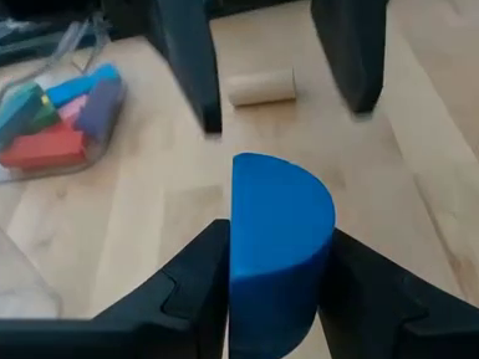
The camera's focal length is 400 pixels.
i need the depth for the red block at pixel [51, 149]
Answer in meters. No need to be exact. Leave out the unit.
0.36
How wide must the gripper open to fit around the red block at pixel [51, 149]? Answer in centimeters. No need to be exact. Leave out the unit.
3
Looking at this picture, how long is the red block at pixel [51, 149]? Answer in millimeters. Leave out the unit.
78
